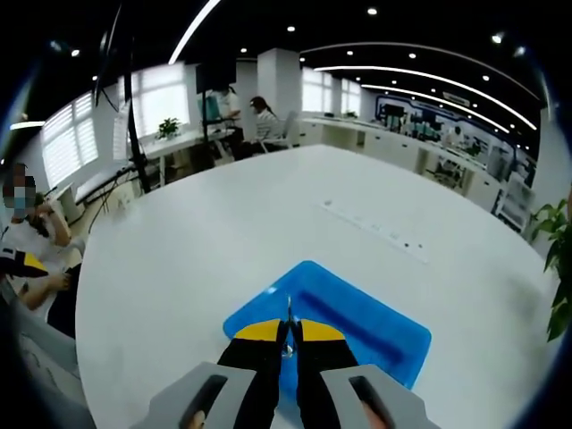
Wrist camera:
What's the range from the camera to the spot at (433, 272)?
~24.8 cm
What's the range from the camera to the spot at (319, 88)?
~408.2 cm
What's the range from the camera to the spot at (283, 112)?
~338.4 cm
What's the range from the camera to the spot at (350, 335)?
~18.1 cm
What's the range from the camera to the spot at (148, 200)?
~47.1 cm
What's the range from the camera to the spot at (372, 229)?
~34.8 cm
